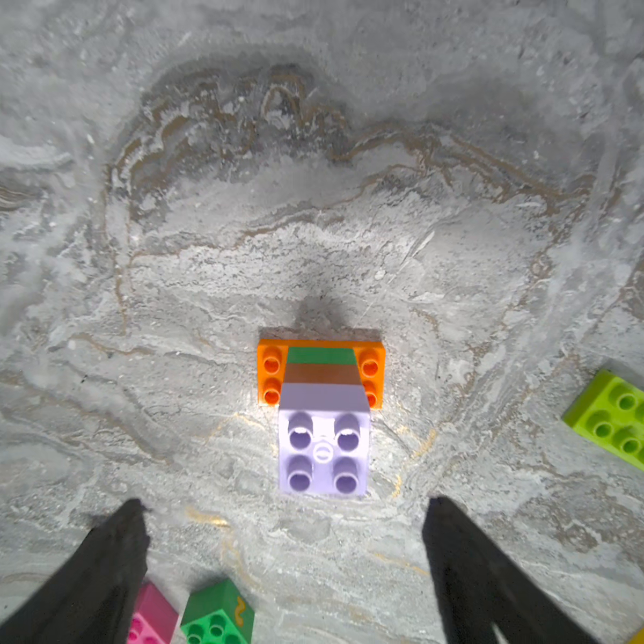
Suppose the image were accidentally flipped horizontally. Would the long lime brick @ column 642, row 430 then show up to the left or right of the long glossy orange studded brick @ column 270, row 367?
left
If the long lime brick @ column 642, row 430 were pushed toward the left edge of the photo, would it get horizontally farther from the green square brick @ column 320, row 355?
no
